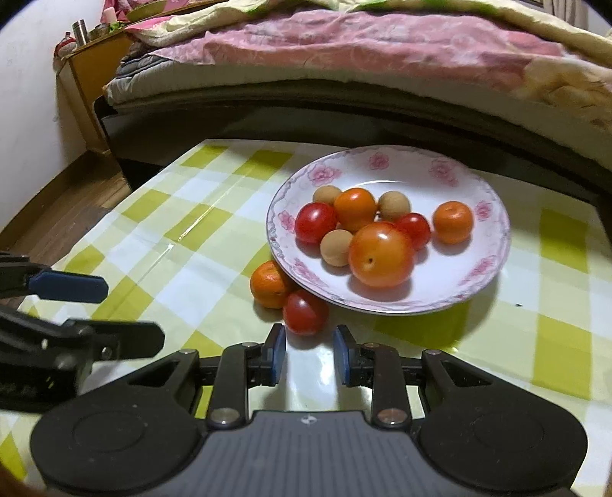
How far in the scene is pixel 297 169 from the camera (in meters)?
0.308

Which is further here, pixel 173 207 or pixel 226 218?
pixel 173 207

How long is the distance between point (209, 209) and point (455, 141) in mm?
260

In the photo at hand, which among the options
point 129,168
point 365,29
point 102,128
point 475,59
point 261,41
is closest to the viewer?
point 475,59

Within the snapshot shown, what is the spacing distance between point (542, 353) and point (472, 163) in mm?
188

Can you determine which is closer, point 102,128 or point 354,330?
point 354,330

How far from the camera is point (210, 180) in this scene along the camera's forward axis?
326 millimetres

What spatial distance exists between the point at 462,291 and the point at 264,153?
29.4 cm

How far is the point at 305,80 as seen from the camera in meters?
0.286

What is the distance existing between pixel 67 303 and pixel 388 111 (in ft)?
1.314

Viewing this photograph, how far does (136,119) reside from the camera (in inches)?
20.46

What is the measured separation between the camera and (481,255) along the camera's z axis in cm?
17.3

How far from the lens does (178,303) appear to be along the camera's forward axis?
0.213 meters

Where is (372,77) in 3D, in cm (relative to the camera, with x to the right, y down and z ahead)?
(6.4, -18.5, 23.1)

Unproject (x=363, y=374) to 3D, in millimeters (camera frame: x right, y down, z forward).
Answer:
(20, 40, 98)

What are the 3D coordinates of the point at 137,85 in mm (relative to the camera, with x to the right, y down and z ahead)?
(-372, -394, 445)

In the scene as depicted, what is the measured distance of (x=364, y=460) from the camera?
0.044 meters

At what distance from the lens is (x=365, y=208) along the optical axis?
0.676ft

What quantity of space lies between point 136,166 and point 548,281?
102.3 cm

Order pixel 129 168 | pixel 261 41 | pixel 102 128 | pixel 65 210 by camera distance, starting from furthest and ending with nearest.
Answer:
pixel 65 210, pixel 129 168, pixel 102 128, pixel 261 41

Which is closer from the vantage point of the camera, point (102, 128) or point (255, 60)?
point (255, 60)

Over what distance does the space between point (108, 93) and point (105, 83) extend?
44.1cm

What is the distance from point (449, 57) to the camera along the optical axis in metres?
0.166
